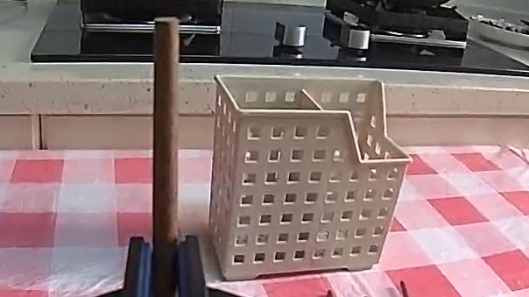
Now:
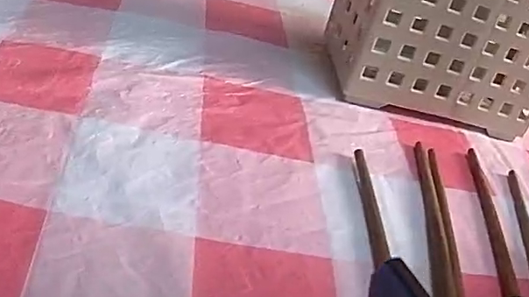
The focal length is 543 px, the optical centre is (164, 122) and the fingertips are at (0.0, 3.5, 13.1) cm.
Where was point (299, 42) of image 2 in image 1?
[192, 235]
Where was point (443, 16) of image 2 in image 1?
[282, 208]
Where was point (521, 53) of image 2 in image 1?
[354, 211]
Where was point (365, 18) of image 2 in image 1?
[225, 223]
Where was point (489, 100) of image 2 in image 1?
[338, 249]
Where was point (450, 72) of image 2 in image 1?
[300, 241]
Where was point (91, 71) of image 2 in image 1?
out of view
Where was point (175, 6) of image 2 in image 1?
[94, 230]
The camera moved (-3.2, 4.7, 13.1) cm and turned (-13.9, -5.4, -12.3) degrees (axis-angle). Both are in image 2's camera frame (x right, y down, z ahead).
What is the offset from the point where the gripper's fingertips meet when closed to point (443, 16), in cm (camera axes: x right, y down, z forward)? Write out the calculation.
Match in image 1: (282, 208)
Lens distortion: too large to triangulate
Estimated depth ≈ 26.1 cm
Right of the camera ≈ 15.0 cm
Down from the camera ≈ -5.7 cm
Offset = (right, down, depth) - fingertips = (15.0, -5.7, 26.1) - (0.0, 3.5, 13.1) = (15.0, -9.2, 13.0) cm
Between the fingers? no
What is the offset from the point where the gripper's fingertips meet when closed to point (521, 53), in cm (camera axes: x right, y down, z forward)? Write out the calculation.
Match in image 1: (354, 211)
Lens distortion: too large to triangulate
Estimated depth ≈ 26.7 cm
Right of the camera ≈ 21.0 cm
Down from the camera ≈ -4.1 cm
Offset = (right, down, depth) - fingertips = (21.0, -4.1, 26.7) - (0.0, 3.5, 13.1) = (21.0, -7.6, 13.6) cm
Between the fingers? no
